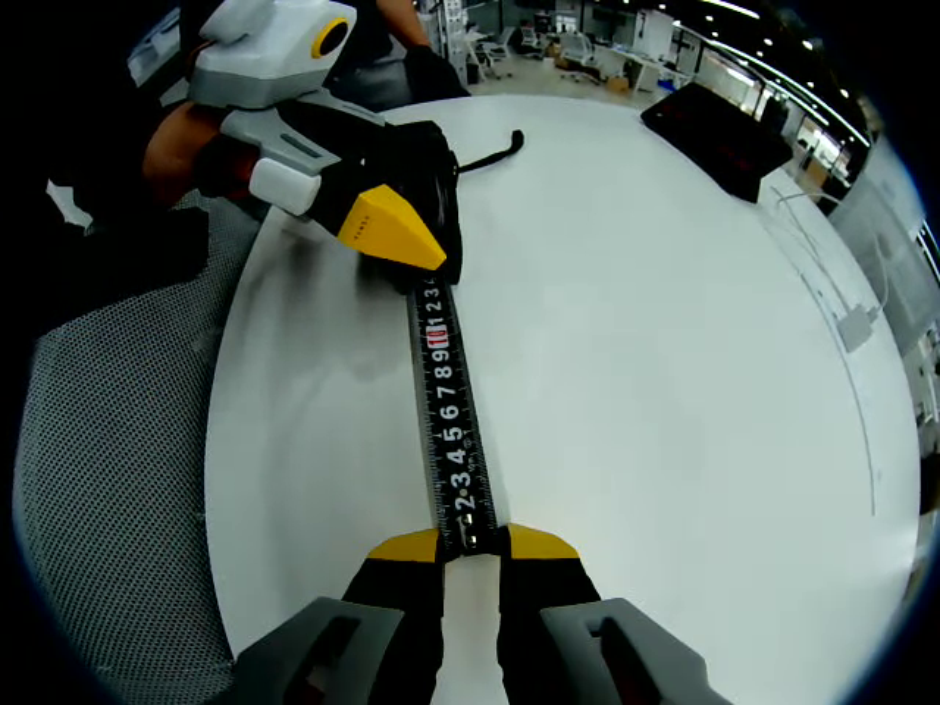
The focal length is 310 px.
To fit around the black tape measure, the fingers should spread 2.2cm.
